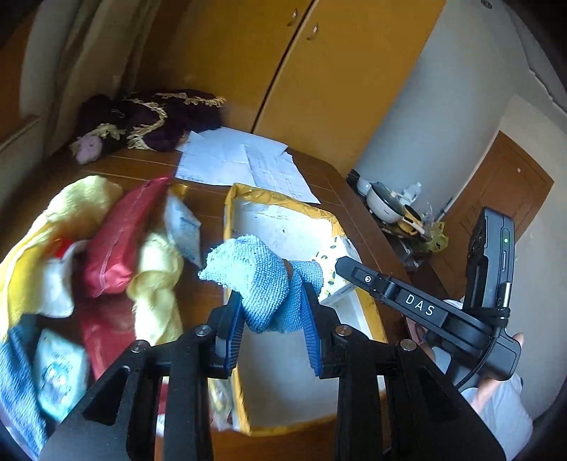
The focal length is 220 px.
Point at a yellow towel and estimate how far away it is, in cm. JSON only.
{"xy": [85, 212], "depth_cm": 16.1}
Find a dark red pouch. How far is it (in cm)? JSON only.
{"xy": [111, 253], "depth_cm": 14.3}
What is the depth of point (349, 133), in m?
0.69
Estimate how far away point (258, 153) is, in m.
0.53
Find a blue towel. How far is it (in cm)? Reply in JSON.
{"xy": [243, 265], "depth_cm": 11.0}
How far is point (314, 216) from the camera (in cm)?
36.1
